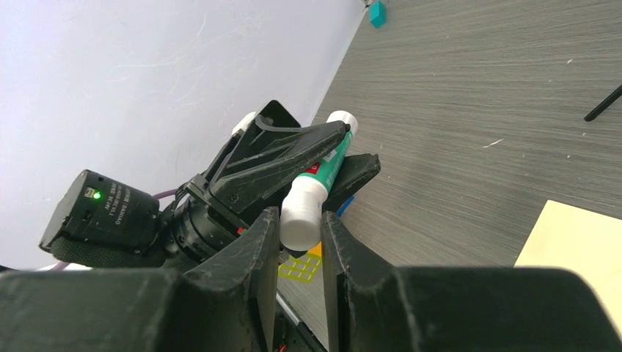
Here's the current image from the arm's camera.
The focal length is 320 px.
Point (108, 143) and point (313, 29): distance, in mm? 524
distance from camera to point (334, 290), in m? 0.092
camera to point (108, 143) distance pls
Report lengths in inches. 24.3
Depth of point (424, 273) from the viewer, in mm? 35
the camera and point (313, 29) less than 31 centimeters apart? No.
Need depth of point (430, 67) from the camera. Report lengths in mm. 537
